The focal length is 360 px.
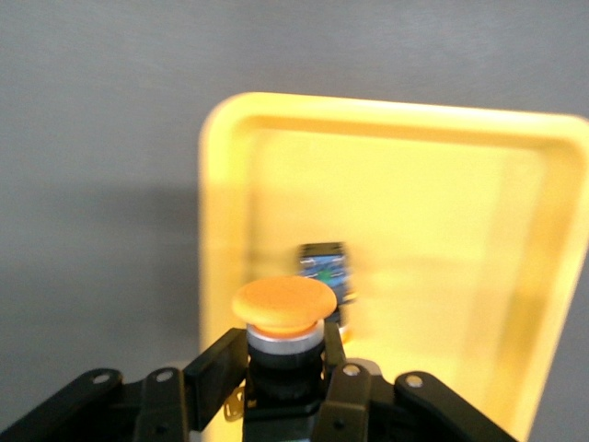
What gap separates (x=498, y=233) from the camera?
0.274 m

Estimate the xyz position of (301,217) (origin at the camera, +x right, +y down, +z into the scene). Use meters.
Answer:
(0.003, -0.004, 0.278)

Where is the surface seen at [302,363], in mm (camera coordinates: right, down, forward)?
(2, 51, 128)

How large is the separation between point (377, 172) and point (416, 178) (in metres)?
0.029

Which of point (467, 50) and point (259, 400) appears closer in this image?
point (259, 400)

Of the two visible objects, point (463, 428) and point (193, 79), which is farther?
point (193, 79)

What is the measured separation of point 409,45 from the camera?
0.243 m

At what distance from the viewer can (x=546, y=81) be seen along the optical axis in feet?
0.800

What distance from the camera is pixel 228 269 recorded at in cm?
26.5

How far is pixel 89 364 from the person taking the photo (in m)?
0.329

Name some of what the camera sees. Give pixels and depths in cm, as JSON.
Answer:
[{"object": "orange-yellow capped button", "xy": [282, 306], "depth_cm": 13.0}]

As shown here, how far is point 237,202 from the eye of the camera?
10.29 inches

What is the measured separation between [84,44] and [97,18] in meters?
0.020

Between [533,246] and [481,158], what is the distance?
0.080 m

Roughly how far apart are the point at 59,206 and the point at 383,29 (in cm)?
28.3

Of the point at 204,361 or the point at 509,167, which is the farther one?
the point at 509,167

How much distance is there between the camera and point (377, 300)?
0.294m

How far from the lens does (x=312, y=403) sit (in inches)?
4.97
